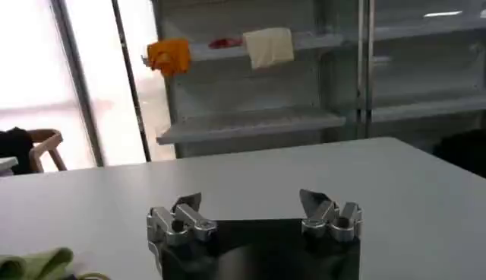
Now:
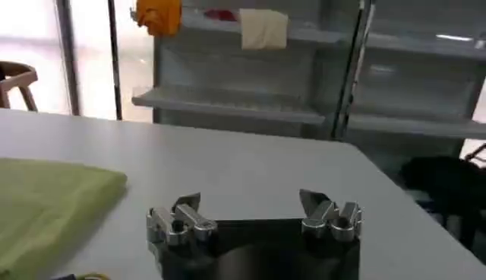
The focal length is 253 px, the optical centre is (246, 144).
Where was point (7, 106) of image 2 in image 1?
[41, 171]
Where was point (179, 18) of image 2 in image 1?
[188, 55]
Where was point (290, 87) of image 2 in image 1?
[302, 96]
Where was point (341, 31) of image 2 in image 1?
[343, 33]
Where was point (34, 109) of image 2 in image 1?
[64, 169]
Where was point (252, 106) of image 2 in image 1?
[272, 122]
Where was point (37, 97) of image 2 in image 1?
[65, 157]
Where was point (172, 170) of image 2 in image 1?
[235, 196]
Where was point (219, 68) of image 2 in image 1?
[230, 92]
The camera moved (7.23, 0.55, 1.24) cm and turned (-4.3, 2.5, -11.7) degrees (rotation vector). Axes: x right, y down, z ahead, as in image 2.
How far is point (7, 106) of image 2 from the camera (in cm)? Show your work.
In image 1: (41, 171)
Lens distortion: small
Corrected for the turn = (41, 171) rotated by (4.3, -2.5, 11.7) degrees = (23, 108)
Shift in x = 23 − 7 = 16 px
Pixels from centre = 23 − 246 = -223 px
Depth = (focal length × move right − pixels from centre × move ahead) ÷ shift = (253 × 7.23 − (-223) × 1.24) ÷ 16 = (1829.19 − (-276.52)) ÷ 16 = 2105.71 ÷ 16 = 131.6 cm
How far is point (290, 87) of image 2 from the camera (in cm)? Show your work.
In image 1: (302, 96)
Lens distortion: small
Corrected for the turn = (302, 96) rotated by (4.3, -2.5, 11.7) degrees = (302, 88)
Shift in x = 302 − 290 = 12 px
Pixels from centre = 302 − 246 = 56 px
Depth = (focal length × move right − pixels from centre × move ahead) ÷ shift = (253 × 7.23 − 56 × 1.24) ÷ 12 = (1829.19 − 69.44) ÷ 12 = 1759.75 ÷ 12 = 146.6 cm
